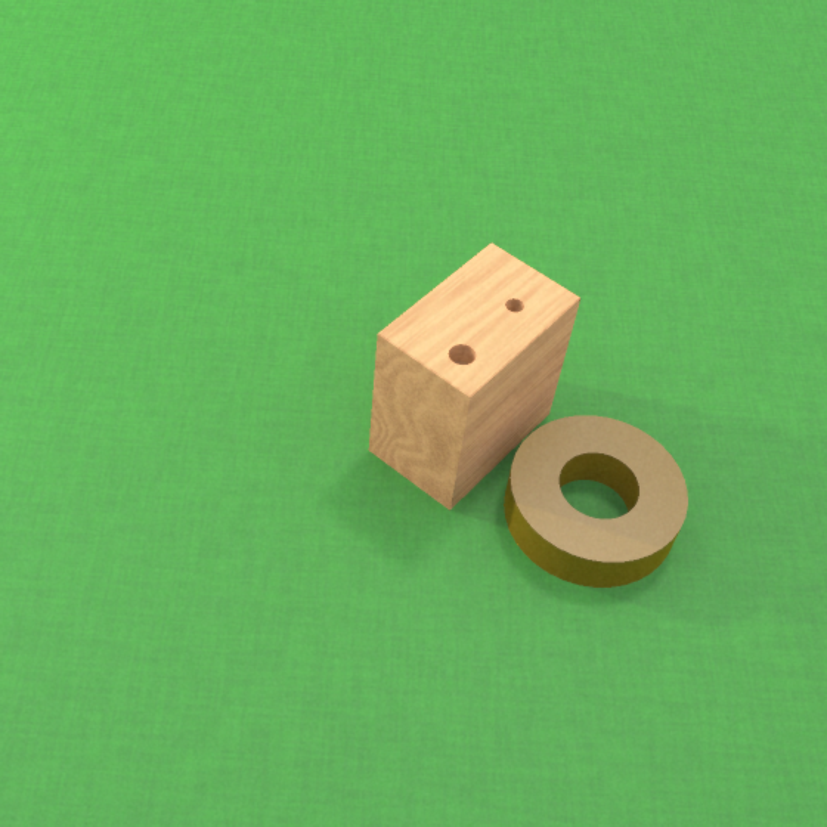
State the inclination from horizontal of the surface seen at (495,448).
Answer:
Approx. 90 degrees
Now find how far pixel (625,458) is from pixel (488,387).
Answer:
Approx. 3 in
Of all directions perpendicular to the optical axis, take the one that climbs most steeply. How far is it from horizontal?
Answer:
Approx. 39 degrees
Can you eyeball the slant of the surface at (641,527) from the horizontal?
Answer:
Approx. 0 degrees
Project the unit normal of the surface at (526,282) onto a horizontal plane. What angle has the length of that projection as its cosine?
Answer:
Approx. 90 degrees
